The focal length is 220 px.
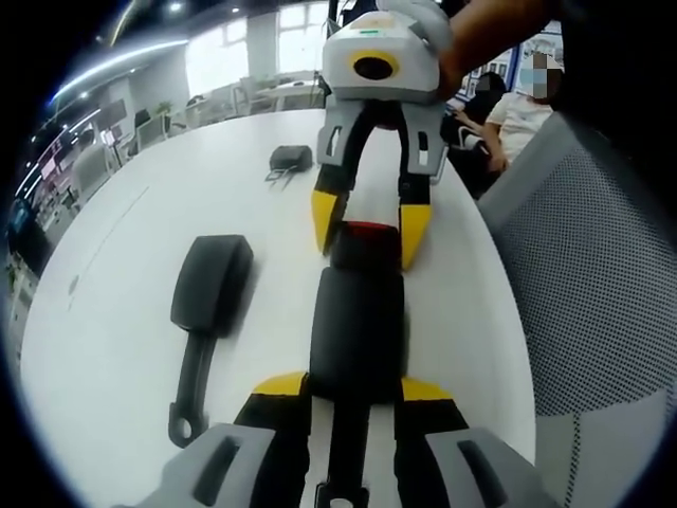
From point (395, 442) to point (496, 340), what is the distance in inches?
4.02

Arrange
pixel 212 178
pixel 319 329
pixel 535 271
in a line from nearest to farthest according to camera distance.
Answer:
pixel 319 329, pixel 535 271, pixel 212 178

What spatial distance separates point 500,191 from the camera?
0.224 m

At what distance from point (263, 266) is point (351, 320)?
3.75 inches

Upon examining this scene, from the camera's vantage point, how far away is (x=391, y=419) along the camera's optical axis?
104 mm

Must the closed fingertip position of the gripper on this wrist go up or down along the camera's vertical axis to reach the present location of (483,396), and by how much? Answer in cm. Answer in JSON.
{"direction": "down", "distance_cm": 2.3}

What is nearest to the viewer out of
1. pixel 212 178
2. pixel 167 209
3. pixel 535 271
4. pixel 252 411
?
pixel 252 411

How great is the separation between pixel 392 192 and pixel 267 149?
0.780 feet

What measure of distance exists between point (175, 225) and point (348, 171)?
0.685 ft

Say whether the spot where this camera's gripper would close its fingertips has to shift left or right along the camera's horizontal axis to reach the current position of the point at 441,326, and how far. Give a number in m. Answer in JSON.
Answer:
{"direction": "right", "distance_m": 0.061}

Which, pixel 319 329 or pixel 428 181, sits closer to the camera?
pixel 319 329

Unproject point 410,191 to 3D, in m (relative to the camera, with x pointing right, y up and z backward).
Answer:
(0.045, 0.058, -0.149)

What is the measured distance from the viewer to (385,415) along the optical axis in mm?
105

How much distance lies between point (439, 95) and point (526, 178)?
0.162 meters

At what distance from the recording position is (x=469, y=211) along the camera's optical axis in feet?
0.755

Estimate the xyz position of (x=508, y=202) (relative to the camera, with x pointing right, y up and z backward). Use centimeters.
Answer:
(19.8, 8.5, -21.7)

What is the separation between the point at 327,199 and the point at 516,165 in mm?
241

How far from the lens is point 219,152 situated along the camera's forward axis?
0.337 m

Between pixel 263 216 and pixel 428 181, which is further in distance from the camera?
pixel 263 216

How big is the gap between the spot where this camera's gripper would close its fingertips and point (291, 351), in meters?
0.042

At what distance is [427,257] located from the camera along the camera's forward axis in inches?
7.12

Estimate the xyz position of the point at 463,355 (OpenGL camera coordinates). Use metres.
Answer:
(0.077, -0.056, -0.128)

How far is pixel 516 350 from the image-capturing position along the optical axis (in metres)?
0.127

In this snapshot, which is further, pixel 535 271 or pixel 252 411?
pixel 535 271

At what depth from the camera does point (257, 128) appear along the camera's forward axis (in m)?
0.427

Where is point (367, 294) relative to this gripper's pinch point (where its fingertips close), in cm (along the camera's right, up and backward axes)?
(0.7, 4.6, -0.8)

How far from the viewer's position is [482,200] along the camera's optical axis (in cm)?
25.0
